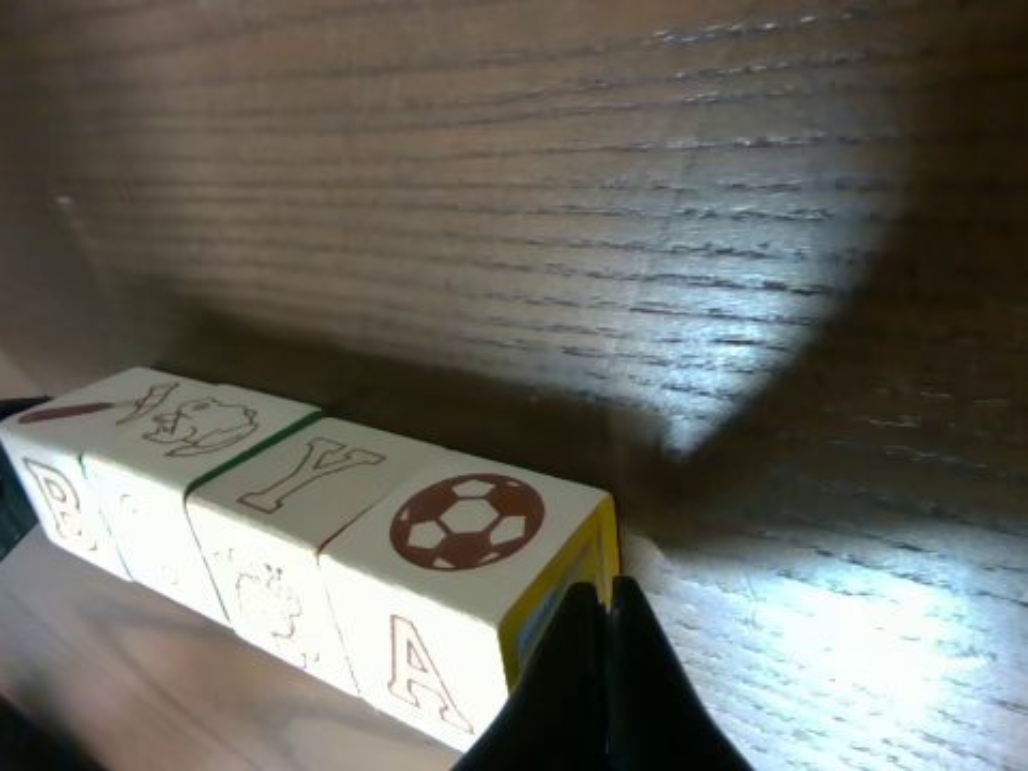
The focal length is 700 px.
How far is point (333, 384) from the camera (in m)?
0.124
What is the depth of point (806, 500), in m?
0.086
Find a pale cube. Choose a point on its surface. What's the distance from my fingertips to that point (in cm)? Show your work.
Where the fingertips would meet: pixel (587, 638), depth ≈ 9.5 cm
Pale cube: pixel (213, 427), depth ≈ 12.3 cm
Ahead = object depth - fingertip depth = 12.3 - 9.5 = 2.8 cm
Right of the fingertips ≈ -6.7 cm
Down from the fingertips ≈ -2.7 cm
Distance = sqrt(ahead^2 + right^2 + down^2) = sqrt(2.8^2 + (-6.7)^2 + (-2.7)^2) = 7.7 cm
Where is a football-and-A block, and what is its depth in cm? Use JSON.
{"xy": [384, 553], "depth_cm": 9.2}
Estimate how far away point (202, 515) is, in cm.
10.4
